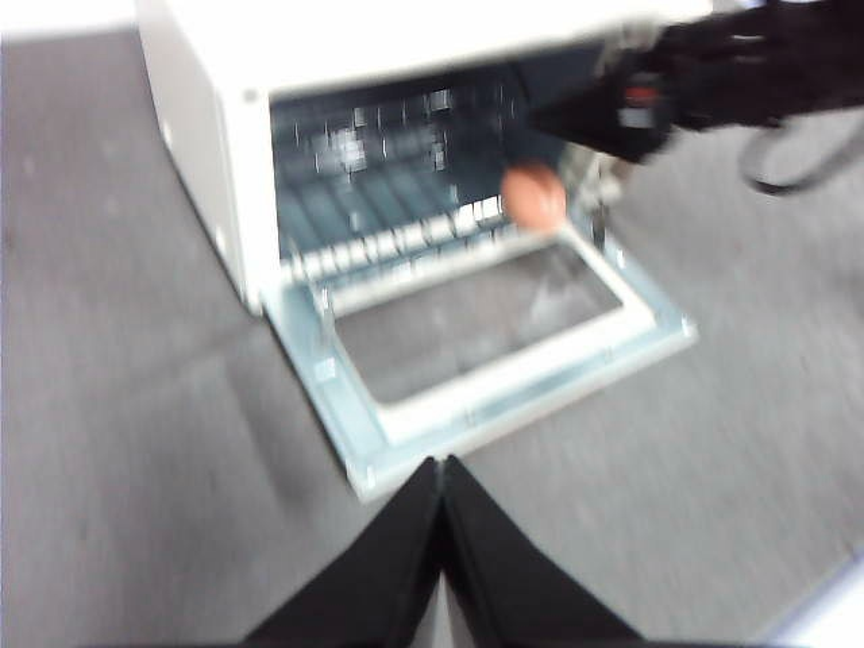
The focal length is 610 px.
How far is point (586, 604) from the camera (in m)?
0.07
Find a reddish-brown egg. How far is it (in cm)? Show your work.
Location: (544, 189)
Opposite edges: (502, 197), (564, 197)
Apparent span = 564 − 502 = 62 px
True span ≈ 5.2 cm
Depth = focal length × true span / apparent span = 610 × 5.2 / 62 = 51.2 cm
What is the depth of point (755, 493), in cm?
44.8
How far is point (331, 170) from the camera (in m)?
0.53
